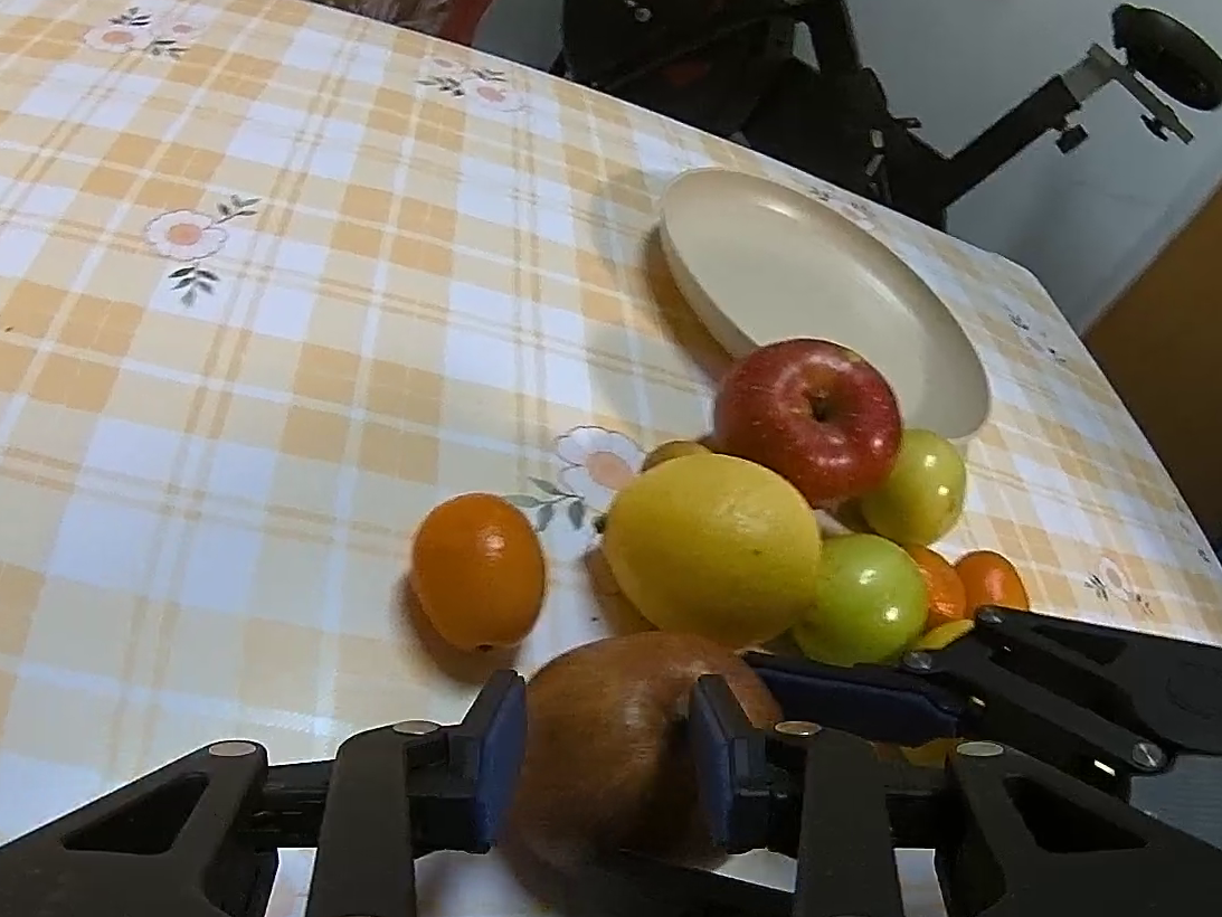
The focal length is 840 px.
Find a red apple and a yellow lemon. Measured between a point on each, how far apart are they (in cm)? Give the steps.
Red apple: at (810, 410), depth ≈ 27.7 cm
Yellow lemon: at (710, 541), depth ≈ 21.9 cm
Offset across the image ≈ 5.9 cm
Depth offset = 27.7 - 21.9 = 5.8 cm
Distance = sqrt(offset across the image^2 + depth offset^2) = sqrt(5.9^2 + 5.8^2) = 8.3 cm
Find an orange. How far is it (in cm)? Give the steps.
Pixel: (474, 551)
Edge pixels: (477, 493), (477, 649)
Span in pixels = 649 - 493 = 156 px
Physical span ≈ 4.0 cm
Depth = focal length * physical span / span in pixels = 840 * 4.0 / 156 = 21.5 cm
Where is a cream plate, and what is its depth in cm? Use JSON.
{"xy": [766, 264], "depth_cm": 42.1}
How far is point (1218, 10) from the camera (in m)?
0.956
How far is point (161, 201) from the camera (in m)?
0.274
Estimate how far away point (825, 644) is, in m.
0.250
